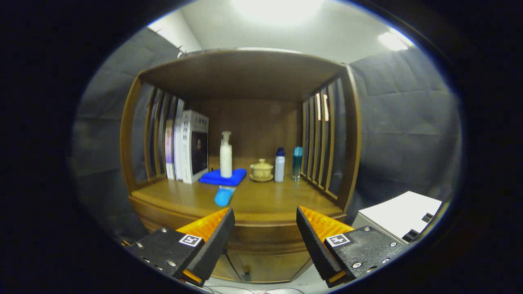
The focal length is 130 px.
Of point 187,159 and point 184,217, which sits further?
point 187,159

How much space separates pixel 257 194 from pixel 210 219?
0.244 meters

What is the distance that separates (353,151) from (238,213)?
26.7 centimetres

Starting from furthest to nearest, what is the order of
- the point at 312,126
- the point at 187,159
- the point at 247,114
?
the point at 247,114, the point at 312,126, the point at 187,159

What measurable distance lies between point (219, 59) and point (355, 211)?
1.359 meters

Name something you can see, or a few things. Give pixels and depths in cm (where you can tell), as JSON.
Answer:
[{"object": "folded blue cloth", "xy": [235, 179], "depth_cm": 41.5}, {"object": "white pump bottle", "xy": [226, 155], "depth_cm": 44.0}, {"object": "saucer", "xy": [267, 179], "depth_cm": 44.0}, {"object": "countertop", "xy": [270, 199], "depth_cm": 30.8}, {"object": "white box", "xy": [402, 213]}, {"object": "teal bottle", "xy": [297, 162], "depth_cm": 47.1}]

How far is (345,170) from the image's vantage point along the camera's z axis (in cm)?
24.3

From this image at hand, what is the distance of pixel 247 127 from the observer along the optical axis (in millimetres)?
538

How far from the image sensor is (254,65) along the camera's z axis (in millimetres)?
250

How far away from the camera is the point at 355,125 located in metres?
0.211

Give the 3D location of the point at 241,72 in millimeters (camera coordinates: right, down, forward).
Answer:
(-62, -240, 290)

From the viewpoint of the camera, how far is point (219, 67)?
9.79 inches

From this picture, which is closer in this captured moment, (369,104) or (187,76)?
(187,76)

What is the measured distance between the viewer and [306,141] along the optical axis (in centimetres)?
51.0

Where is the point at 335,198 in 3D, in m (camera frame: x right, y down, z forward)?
(0.165, 0.125, 0.270)

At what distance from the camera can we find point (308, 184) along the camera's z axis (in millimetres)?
425

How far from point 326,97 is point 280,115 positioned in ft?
0.758

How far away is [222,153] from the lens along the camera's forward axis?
43.9 cm
